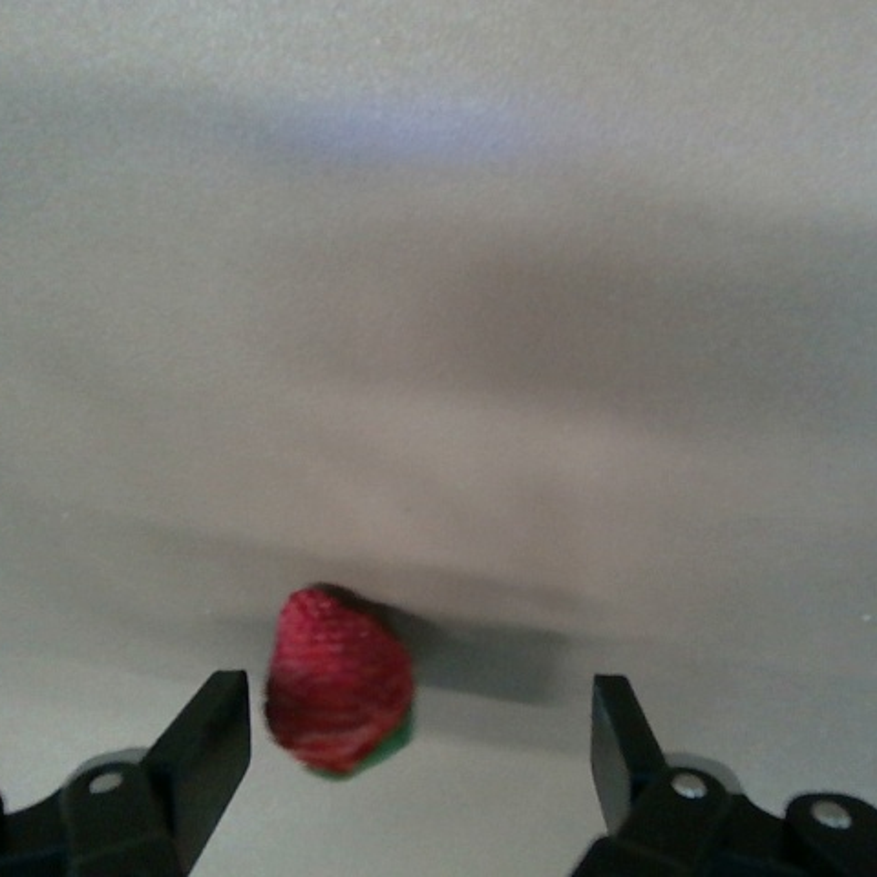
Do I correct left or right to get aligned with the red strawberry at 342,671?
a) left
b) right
a
